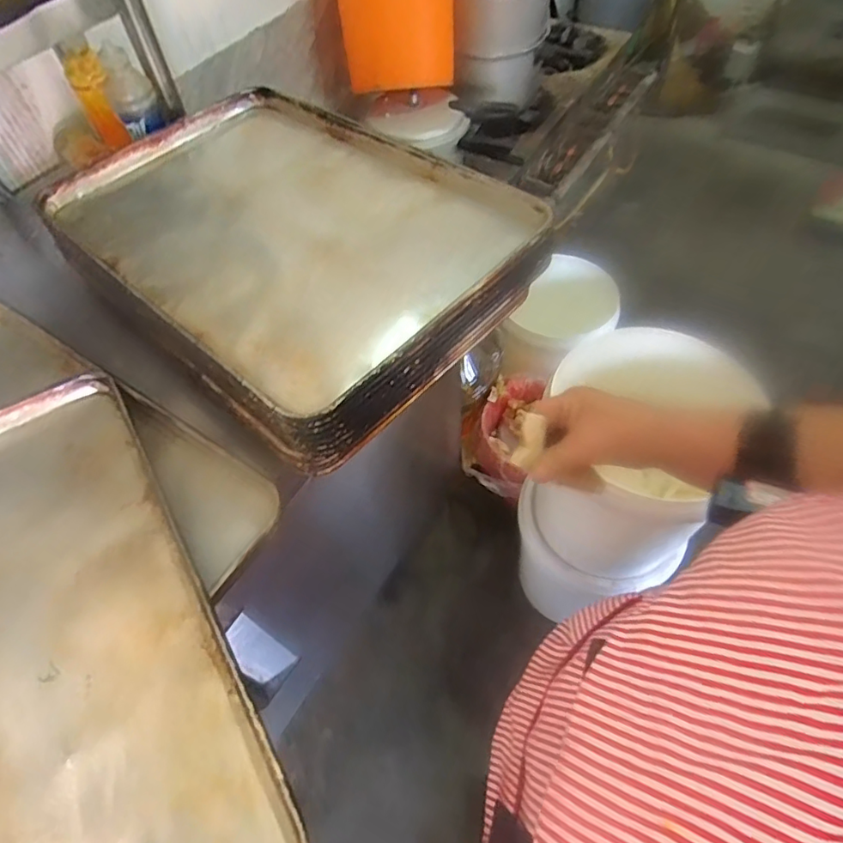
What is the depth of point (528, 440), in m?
0.437
